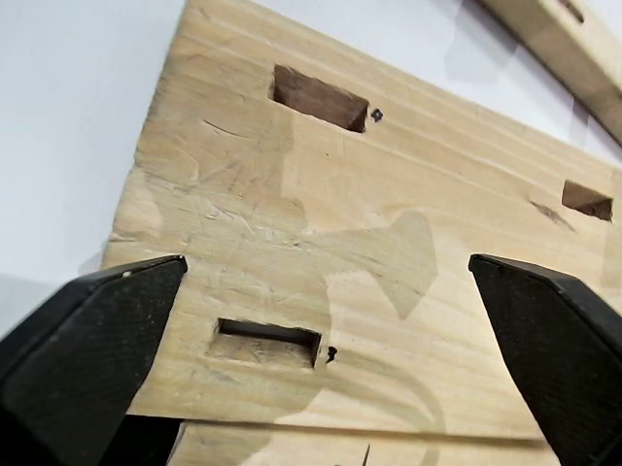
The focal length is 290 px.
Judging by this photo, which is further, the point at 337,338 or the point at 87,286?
the point at 337,338

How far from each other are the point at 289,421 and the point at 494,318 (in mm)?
74

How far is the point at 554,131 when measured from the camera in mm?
173

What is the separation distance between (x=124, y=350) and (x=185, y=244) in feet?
0.132

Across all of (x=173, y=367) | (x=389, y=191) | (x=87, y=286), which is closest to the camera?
(x=87, y=286)

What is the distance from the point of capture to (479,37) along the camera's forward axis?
164mm

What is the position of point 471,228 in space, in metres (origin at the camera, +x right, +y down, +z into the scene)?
(0.065, -0.008, 0.127)

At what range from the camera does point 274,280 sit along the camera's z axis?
107 mm

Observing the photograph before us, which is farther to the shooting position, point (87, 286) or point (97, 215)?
point (97, 215)

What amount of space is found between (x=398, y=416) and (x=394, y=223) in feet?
0.241

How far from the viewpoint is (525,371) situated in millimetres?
75

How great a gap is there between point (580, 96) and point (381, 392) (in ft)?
0.703

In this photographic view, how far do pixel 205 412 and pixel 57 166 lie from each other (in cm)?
10.3

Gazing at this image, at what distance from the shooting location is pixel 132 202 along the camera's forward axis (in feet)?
0.326

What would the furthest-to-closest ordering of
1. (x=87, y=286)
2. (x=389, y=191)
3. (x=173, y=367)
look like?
(x=389, y=191), (x=173, y=367), (x=87, y=286)

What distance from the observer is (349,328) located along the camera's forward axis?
0.361 feet

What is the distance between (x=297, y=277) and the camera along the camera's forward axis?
109mm

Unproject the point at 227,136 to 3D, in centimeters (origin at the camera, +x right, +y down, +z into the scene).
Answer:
(-3.4, -4.1, 10.8)

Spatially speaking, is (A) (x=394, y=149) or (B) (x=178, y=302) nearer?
(B) (x=178, y=302)

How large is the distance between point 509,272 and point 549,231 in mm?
81

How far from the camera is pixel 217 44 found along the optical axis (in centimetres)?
10.9

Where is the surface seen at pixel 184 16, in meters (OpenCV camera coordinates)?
(-0.050, -0.085, 0.108)

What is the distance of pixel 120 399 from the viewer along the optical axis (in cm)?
6.9
